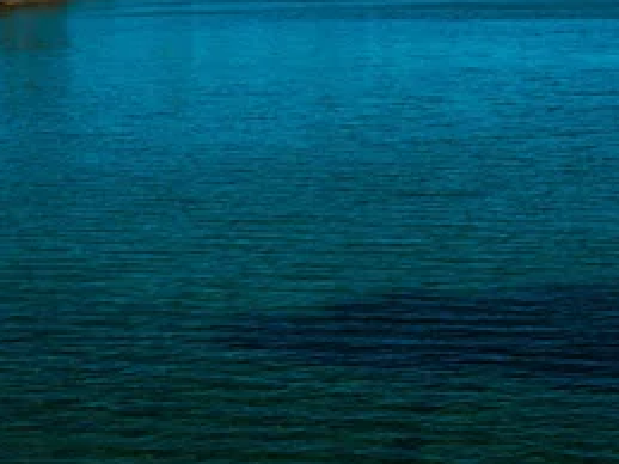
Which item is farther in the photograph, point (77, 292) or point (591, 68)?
point (591, 68)

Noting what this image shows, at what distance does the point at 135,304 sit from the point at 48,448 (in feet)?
17.3

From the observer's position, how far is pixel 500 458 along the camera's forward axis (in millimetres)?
12525

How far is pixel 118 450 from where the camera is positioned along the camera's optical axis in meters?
12.5

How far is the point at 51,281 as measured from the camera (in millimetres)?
18904

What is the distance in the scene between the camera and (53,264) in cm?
1994

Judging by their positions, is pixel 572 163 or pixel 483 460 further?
pixel 572 163

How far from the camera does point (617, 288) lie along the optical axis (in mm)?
18689

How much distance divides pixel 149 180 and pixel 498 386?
48.8 ft

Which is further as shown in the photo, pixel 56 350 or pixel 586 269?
pixel 586 269

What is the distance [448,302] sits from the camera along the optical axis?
17813mm

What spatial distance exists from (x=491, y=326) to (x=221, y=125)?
22352mm

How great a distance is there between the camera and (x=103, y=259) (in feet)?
66.5

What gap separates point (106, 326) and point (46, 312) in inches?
46.5

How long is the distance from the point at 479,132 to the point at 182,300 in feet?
63.1

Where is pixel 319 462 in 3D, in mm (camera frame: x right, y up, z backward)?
(84, -2311, -12303)

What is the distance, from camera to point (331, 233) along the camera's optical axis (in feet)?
72.9

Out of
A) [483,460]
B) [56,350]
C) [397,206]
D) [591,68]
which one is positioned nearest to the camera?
[483,460]

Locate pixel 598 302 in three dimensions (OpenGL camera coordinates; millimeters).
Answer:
(4192, -1006, -17913)

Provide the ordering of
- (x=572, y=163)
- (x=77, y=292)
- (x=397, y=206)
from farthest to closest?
(x=572, y=163) → (x=397, y=206) → (x=77, y=292)

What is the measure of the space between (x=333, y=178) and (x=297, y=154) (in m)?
4.01

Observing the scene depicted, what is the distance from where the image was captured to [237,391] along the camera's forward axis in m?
14.2

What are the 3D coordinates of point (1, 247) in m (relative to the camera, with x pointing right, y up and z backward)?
(-5.51, -0.29, -21.13)
